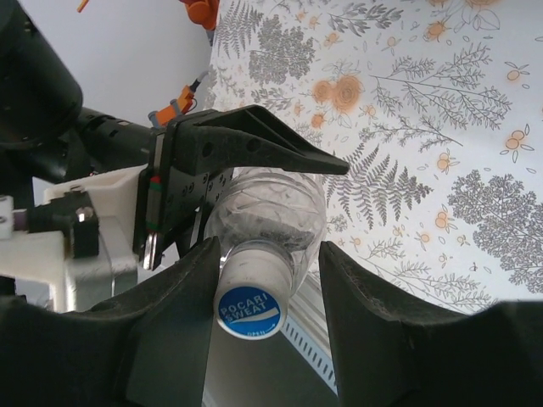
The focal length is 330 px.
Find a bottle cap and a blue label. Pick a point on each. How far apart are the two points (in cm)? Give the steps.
Bottle cap: at (255, 283), depth: about 12.1 cm
Blue label: at (249, 311), depth: about 12.3 cm
Offset in the image plane: about 1.1 cm
Depth offset = 12.3 - 12.1 = 0.2 cm
Straight-line distance = sqrt(offset in the image plane^2 + depth offset^2) = sqrt(1.1^2 + 0.2^2) = 1.1 cm
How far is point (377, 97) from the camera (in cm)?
38.8
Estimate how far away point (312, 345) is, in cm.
49.9
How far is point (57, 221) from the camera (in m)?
0.113
